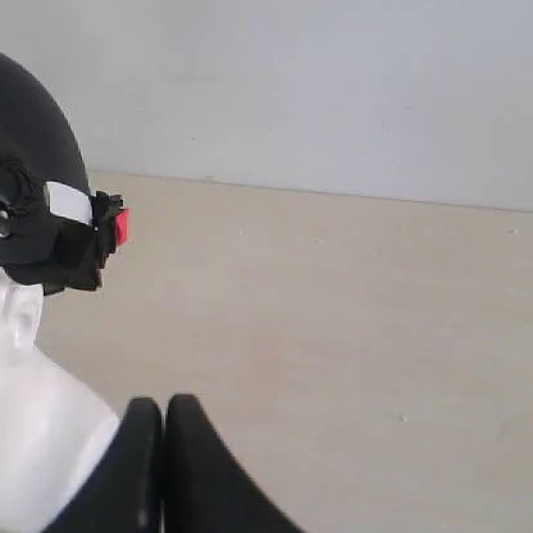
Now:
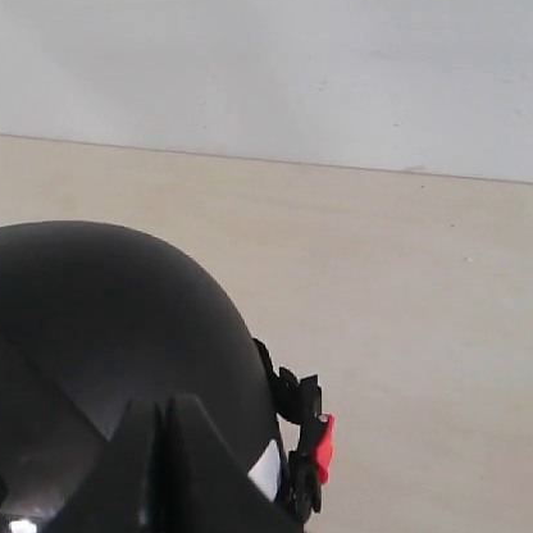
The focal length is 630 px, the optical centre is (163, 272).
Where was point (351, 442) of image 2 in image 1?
[149, 348]
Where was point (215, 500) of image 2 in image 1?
on the gripper
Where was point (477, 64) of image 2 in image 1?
[244, 85]
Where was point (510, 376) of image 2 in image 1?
[263, 300]
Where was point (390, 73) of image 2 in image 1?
[188, 90]
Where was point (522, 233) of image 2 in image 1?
[276, 217]
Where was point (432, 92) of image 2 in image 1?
[216, 108]
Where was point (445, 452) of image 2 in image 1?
[217, 349]
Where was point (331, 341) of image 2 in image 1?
[139, 284]
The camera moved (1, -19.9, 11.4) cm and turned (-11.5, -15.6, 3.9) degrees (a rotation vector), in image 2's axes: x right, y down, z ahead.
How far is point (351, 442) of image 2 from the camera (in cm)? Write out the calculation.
Match in image 1: (149, 348)
Lens distortion: small
With the camera's turn undone = (149, 348) rotated by (11.5, 15.6, -3.9) degrees = (325, 216)
Disparity in y = 216 − 442 = -226 px
Pixels from centre = 216 − 272 = -56 px
Depth = (focal length × move down − pixels from centre × move ahead) ÷ disparity = (630 × (-19.9) − (-56) × 11.4) ÷ (-226) = (-12537 − (-638.4)) ÷ (-226) = -11898.6 ÷ (-226) = 52.6 cm
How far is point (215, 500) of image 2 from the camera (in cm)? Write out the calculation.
Match in image 1: it moves with the camera, so can't triangulate
Depth ≈ 8.0 cm
